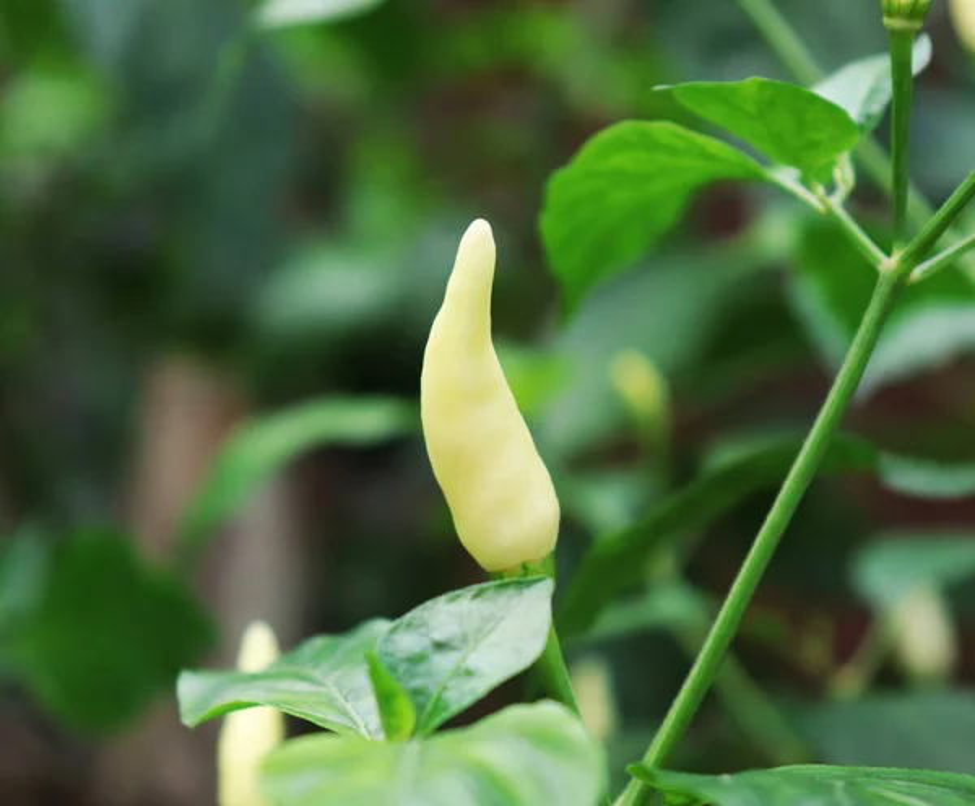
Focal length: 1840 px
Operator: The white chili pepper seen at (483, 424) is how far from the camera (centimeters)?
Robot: About 19.3 cm
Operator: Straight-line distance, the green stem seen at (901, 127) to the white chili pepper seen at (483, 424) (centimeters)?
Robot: About 5.6 cm
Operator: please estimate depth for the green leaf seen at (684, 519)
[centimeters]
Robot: About 25.6 cm
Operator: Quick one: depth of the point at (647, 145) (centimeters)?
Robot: About 22.6 cm
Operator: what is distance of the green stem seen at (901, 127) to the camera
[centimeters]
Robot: About 19.9 cm
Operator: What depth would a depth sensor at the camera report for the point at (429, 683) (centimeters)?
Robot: About 18.3 cm
